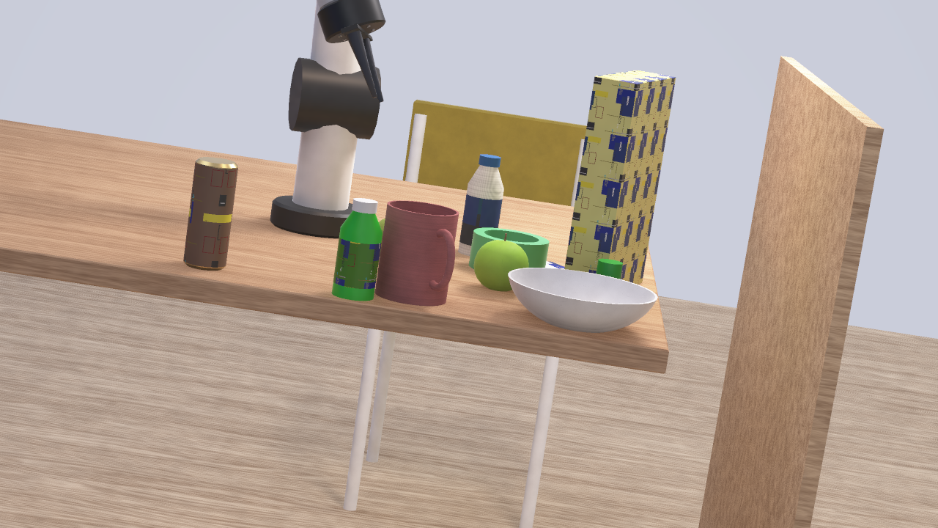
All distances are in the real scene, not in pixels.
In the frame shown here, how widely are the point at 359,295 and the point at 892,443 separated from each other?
11.313 ft

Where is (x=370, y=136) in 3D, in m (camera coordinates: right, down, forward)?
(-0.139, -0.180, 2.840)

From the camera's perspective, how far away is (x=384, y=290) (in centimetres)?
248.1

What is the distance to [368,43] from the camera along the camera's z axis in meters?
2.568

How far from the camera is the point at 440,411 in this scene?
17.172ft

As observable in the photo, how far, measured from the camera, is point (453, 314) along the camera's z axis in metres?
2.448

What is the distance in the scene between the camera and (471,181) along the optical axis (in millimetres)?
2837

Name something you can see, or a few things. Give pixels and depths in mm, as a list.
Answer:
- bottle (481, 201): 2826 mm

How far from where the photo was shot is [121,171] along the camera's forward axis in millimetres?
3115

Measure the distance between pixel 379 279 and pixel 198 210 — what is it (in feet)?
0.780

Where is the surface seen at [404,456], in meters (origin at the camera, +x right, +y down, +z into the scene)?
(-0.154, 0.456, 4.790)

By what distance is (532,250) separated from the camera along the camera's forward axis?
2729 millimetres

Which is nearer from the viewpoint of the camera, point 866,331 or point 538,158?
point 538,158

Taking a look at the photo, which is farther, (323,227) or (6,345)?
(6,345)

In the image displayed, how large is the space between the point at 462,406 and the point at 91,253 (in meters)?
2.886

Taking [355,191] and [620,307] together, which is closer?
[620,307]

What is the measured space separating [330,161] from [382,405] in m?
1.919

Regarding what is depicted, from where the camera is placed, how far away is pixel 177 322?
5.775 m
